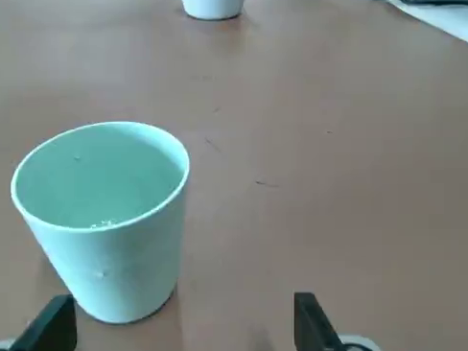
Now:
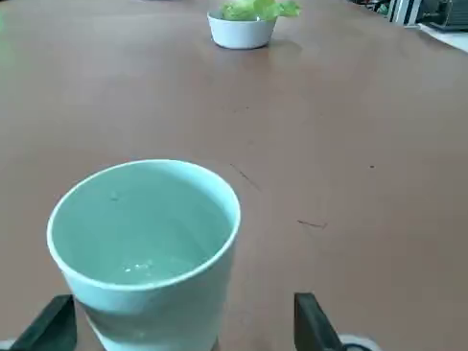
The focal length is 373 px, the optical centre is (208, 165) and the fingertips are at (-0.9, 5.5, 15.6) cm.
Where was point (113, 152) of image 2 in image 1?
[82, 114]
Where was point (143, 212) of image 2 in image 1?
[104, 170]
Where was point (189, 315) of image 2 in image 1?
[143, 257]
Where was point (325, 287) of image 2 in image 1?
[277, 242]
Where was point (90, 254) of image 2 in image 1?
[54, 209]
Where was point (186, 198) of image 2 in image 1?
[144, 157]
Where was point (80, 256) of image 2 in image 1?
[44, 208]
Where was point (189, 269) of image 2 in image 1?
[142, 213]
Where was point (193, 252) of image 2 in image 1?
[150, 203]
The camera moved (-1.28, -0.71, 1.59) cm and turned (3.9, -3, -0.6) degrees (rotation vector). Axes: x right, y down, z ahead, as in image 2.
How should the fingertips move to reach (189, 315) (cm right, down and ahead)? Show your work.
In image 1: (143, 257)
Lens distortion: small
Corrected for the turn = (143, 257) rotated by (-3.9, 3, 0.6) degrees = (161, 283)
Disparity in y = 283 - 315 = -32 px
Pixels from centre = 283 - 165 = 118 px
Depth = (focal length * move down - pixels from centre * move ahead) / disparity = (373 * (-0.71) - 118 * 1.59) / (-32) = (-264.83 - 187.62) / (-32) = -452.45 / (-32) = 14.1 cm
Right of the camera = (x - centre x) * depth / focal length = (189 - 208) * 14.1 / 373 = -0.7 cm
Down from the camera = (y - centre y) * depth / focal length = (315 - 165) * 14.1 / 373 = 5.7 cm
From the fingertips = (right, down, depth) - fingertips = (-0.7, 5.7, 14.1) - (-0.9, 5.5, 15.6) = (0.2, 0.2, -1.5) cm
Between the fingers? yes
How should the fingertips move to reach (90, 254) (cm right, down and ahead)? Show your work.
In image 1: (54, 209)
Lens distortion: small
Corrected for the turn = (54, 209) rotated by (-3.9, 3, 0.6) degrees = (74, 232)
Disparity in y = 232 - 254 = -22 px
Pixels from centre = 232 - 165 = 67 px
Depth = (focal length * move down - pixels from centre * move ahead) / disparity = (373 * (-0.71) - 67 * 1.59) / (-22) = (-264.83 - 106.53) / (-22) = -371.36 / (-22) = 16.9 cm
Right of the camera = (x - centre x) * depth / focal length = (90 - 208) * 16.9 / 373 = -5.3 cm
Down from the camera = (y - centre y) * depth / focal length = (254 - 165) * 16.9 / 373 = 4.0 cm
From the fingertips = (right, down, depth) - fingertips = (-5.3, 4.0, 16.9) - (-0.9, 5.5, 15.6) = (-4.4, -1.5, 1.3) cm
Between the fingers? maybe
